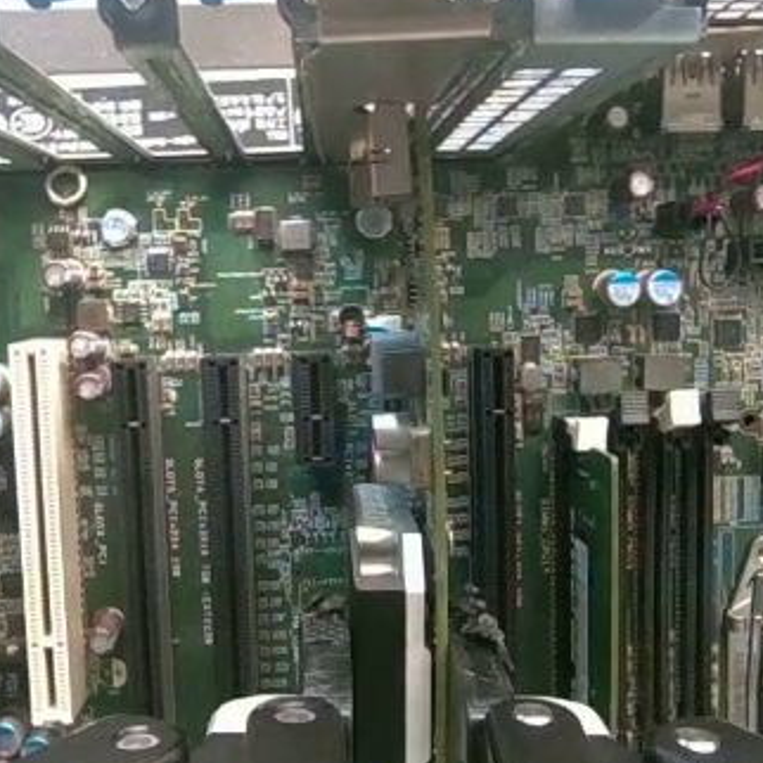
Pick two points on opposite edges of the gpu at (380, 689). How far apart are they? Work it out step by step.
Actual span ~ 1.2 cm
Opposite edges: (351, 690), (429, 688)
Apparent span = sqrt((429 - 351)**2 + (690 - 688)**2) = 78 px
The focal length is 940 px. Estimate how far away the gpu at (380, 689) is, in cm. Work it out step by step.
Depth = focal length * actual span / apparent span = 940 * 1.2 / 78 = 14.5 cm
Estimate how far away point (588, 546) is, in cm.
20.7
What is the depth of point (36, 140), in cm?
18.2
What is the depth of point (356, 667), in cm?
14.2
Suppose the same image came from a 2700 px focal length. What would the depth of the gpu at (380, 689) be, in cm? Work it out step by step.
Depth = focal length * actual span / apparent span = 2700 * 1.2 / 78 = 41.5 cm
